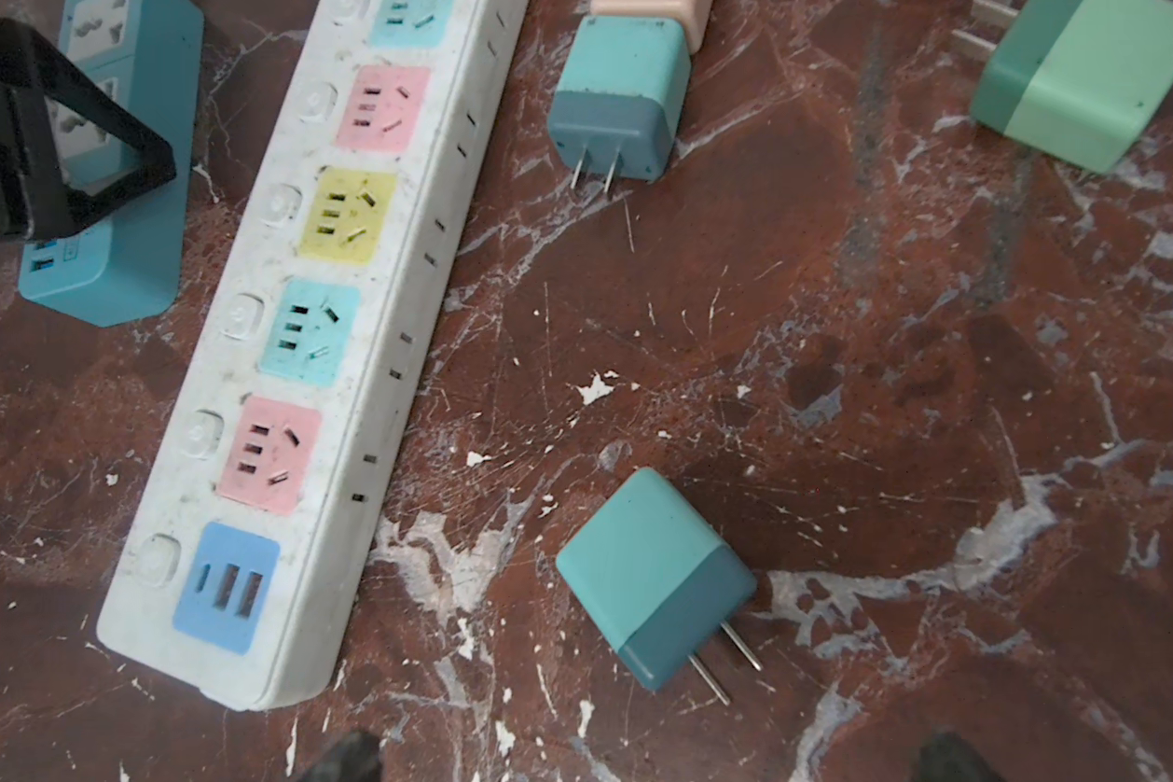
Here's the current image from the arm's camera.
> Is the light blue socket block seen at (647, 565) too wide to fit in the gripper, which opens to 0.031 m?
Yes.
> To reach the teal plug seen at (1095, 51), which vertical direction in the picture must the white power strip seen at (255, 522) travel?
Up.
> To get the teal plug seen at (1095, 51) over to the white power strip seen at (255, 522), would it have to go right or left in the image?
Left.
